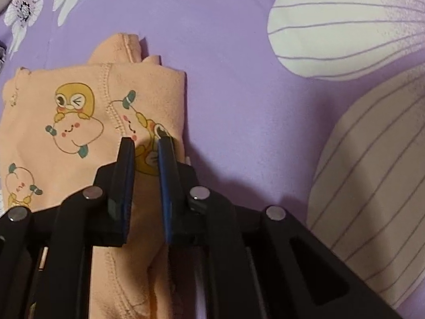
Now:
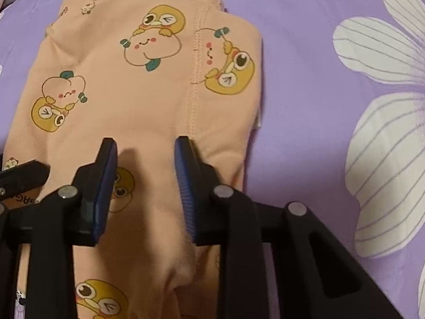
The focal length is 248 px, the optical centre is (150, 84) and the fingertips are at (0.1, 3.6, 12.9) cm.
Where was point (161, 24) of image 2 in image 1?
[75, 108]
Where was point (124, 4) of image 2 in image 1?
[36, 90]
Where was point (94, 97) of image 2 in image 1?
[47, 188]
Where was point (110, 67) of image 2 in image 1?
[48, 156]
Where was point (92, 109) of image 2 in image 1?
[50, 198]
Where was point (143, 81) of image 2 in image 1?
[83, 166]
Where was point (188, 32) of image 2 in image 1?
[101, 110]
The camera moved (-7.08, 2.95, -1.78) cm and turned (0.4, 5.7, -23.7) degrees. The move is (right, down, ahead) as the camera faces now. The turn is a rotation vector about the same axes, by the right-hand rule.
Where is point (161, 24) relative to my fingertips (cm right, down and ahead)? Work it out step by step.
Same point in image 1: (75, 108)
Lens distortion: small
With the camera's turn undone = (75, 108) rotated by (-0.4, -5.7, 23.7) degrees = (44, 72)
Shift in x = 44 − 161 = -117 px
Pixels from centre = 44 − 150 = -106 px
Depth = (focal length × move right − pixels from centre × move ahead) / shift = (248 × (-7.08) − (-106) × (-1.78)) / (-117) = (-1755.84 − 188.68) / (-117) = -1944.52 / (-117) = 16.6 cm
Right of the camera ≈ 0.8 cm
Down from the camera ≈ -4.2 cm
Offset = (right, down, depth) − fingertips = (0.8, -4.2, 16.6) − (0.1, 3.6, 12.9) = (0.7, -7.8, 3.7) cm
If I closed now, would that point be between the fingertips? no
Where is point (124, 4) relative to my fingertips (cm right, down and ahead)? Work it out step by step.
Same point in image 1: (36, 90)
Lens distortion: significant, but it mostly cancels in the depth
With the camera's turn undone = (36, 90) rotated by (-0.4, -5.7, 23.7) degrees = (13, 38)
Shift in x = 13 − 124 = -111 px
Pixels from centre = 13 − 150 = -137 px
Depth = (focal length × move right − pixels from centre × move ahead) / shift = (248 × (-7.08) − (-137) × (-1.78)) / (-111) = (-1755.84 − 243.86) / (-111) = -1999.7 / (-111) = 18.0 cm
Right of the camera ≈ -1.9 cm
Down from the camera ≈ -6.1 cm
Offset = (right, down, depth) − fingertips = (-1.9, -6.1, 18.0) − (0.1, 3.6, 12.9) = (-2.0, -9.7, 5.1) cm
If I closed now, would that point be between the fingertips? no
